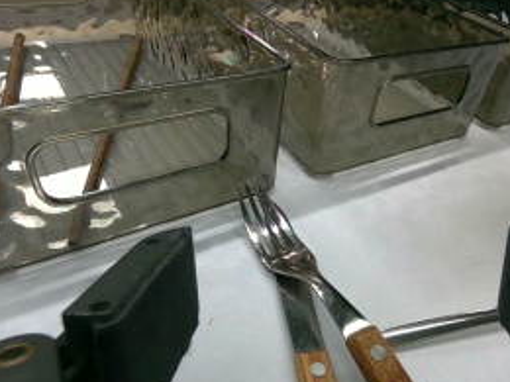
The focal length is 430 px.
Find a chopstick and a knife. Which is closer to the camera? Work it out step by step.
Chopstick: at (102, 147), depth ≈ 25.2 cm
Knife: at (316, 371), depth ≈ 16.2 cm
Depths: 16.2 < 25.2
Closer to the camera: knife
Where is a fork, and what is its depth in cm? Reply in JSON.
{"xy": [285, 255], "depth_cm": 21.1}
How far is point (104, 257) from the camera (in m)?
0.20
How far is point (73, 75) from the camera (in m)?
0.33
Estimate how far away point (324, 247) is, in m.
0.23
